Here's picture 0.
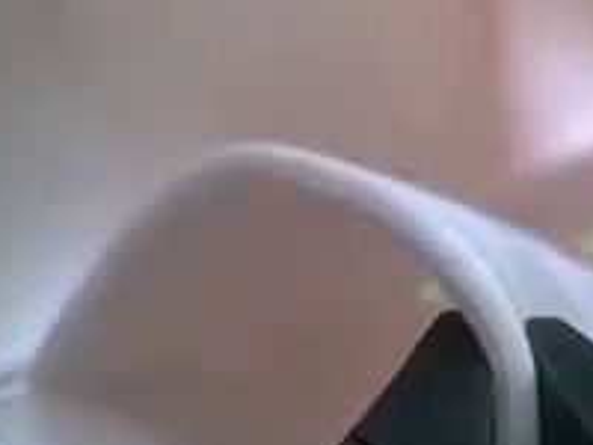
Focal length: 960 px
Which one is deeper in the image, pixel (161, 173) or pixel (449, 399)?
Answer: pixel (161, 173)
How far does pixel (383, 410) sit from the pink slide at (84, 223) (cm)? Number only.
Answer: 11.2
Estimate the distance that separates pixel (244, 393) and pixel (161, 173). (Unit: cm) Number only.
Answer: 4.4
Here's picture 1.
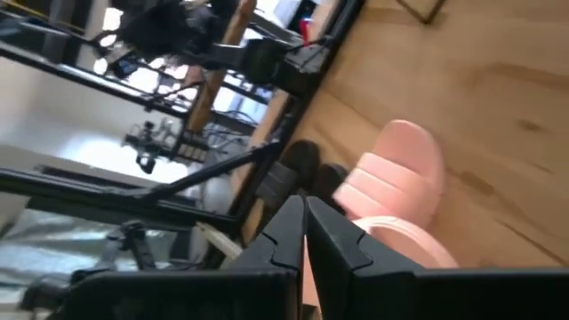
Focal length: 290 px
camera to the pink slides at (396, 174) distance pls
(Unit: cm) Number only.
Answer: 32.6
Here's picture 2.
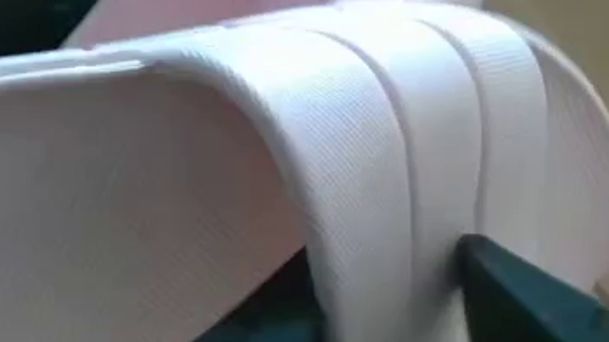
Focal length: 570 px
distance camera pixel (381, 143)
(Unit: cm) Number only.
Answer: 8.6
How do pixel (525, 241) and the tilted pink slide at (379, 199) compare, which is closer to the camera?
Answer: tilted pink slide at (379, 199)
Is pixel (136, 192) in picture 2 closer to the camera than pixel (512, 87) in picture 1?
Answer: Yes.
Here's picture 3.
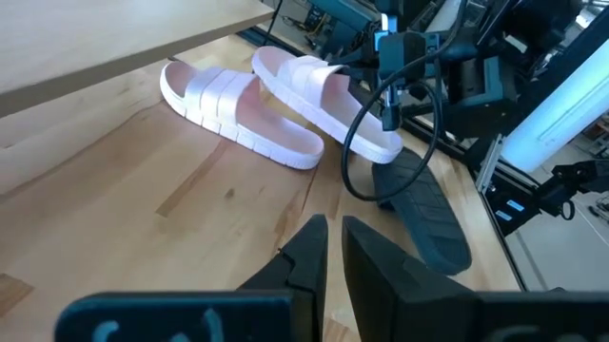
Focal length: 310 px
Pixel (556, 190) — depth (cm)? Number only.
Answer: 75.3
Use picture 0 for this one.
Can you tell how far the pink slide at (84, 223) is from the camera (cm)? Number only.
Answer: 18.0
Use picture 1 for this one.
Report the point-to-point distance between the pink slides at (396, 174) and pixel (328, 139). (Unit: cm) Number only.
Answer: 19.6
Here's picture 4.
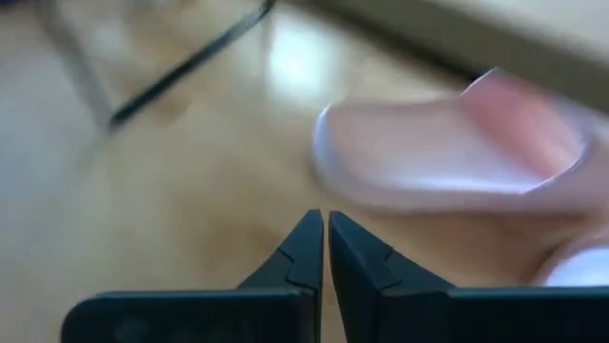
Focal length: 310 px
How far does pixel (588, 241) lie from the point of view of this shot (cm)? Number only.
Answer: 22.3
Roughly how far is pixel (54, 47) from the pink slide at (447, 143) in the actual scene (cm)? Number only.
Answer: 34.5
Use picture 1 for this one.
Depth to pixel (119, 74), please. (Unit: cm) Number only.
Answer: 35.8
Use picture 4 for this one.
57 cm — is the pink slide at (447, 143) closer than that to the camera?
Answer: Yes.
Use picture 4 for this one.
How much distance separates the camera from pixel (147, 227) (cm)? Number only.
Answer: 19.2
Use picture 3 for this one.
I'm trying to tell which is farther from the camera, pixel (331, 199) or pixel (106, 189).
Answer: pixel (331, 199)
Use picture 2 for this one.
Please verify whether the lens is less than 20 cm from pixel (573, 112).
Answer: Yes.
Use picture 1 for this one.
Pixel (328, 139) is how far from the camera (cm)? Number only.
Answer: 50.7
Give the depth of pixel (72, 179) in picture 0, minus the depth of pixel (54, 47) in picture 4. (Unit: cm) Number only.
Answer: -8.4
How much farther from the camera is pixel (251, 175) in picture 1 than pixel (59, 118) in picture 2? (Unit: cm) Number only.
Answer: 59.4
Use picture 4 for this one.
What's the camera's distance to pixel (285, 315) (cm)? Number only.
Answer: 3.4
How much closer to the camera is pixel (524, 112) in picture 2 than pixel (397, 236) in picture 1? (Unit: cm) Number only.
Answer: 14.0
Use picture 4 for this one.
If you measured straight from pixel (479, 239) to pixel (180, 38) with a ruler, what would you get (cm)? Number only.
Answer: 31.0
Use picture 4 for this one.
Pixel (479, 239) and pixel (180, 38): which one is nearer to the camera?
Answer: pixel (479, 239)
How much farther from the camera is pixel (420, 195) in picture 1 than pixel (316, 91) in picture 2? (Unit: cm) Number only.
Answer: 23.8
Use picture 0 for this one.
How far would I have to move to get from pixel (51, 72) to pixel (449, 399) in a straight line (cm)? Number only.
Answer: 11.5
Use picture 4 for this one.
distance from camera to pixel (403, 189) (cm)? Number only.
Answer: 23.0
